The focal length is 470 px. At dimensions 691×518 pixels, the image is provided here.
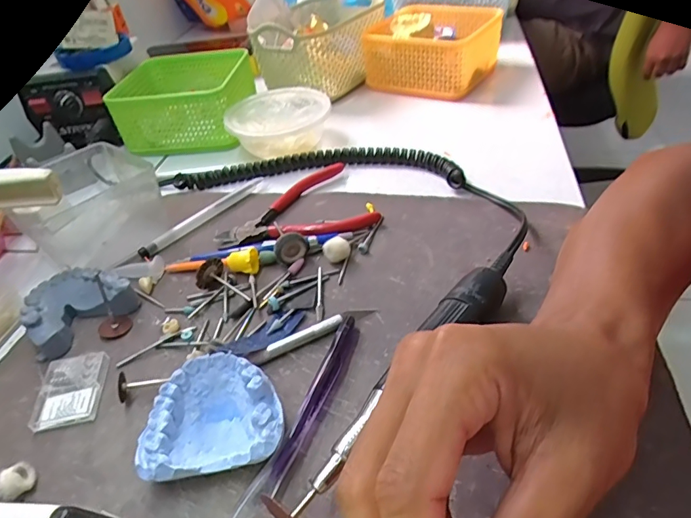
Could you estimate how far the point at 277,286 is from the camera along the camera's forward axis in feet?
1.063

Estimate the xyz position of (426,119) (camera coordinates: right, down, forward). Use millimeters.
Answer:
(97, -168, 572)

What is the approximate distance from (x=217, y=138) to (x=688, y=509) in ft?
1.493

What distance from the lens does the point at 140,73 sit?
54.0 centimetres

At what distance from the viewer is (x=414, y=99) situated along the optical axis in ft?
1.792

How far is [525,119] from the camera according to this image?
1.590 feet

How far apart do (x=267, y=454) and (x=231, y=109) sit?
35.9 centimetres

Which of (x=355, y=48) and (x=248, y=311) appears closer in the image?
(x=248, y=311)

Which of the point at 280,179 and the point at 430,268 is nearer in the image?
the point at 430,268

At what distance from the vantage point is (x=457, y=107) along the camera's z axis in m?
0.520

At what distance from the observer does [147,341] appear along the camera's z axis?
0.303m

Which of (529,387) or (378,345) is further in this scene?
(378,345)

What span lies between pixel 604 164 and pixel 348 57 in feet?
4.729

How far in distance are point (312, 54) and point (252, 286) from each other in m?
0.299

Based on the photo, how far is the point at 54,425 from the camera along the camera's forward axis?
26.2 cm

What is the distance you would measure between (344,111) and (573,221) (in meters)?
0.288

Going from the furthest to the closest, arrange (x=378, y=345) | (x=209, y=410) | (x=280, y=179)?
1. (x=280, y=179)
2. (x=378, y=345)
3. (x=209, y=410)

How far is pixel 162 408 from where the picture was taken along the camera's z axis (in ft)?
0.769

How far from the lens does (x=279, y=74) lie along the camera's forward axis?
0.540m

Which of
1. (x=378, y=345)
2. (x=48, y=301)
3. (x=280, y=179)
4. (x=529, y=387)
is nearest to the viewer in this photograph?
(x=529, y=387)

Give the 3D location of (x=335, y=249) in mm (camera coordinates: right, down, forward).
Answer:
(-7, -7, 335)

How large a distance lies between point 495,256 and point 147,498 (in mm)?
254

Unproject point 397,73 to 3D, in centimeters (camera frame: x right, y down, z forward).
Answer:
(5.9, -21.1, 54.1)
